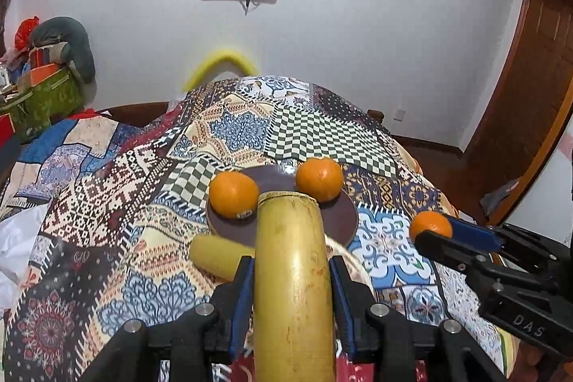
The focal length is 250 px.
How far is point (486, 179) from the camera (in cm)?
160.7
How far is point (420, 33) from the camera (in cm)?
118.7
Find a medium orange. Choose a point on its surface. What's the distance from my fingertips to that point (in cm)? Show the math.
Where the fingertips would meet: at (293, 265), depth: about 13.1 cm
Medium orange: at (318, 178), depth: about 32.2 cm
Forward = object depth - fingertip depth = 32.2 - 13.1 = 19.1 cm
Right of the fingertips: about 3.3 cm
Down from the fingertips: about -6.4 cm
Total distance = sqrt(forward^2 + right^2 + down^2) = sqrt(19.1^2 + 3.3^2 + (-6.4)^2) = 20.4 cm
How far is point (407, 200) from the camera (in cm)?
39.9
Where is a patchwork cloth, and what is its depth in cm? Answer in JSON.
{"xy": [300, 134], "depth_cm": 48.8}
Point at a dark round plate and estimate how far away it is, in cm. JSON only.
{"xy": [338, 212], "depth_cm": 32.9}
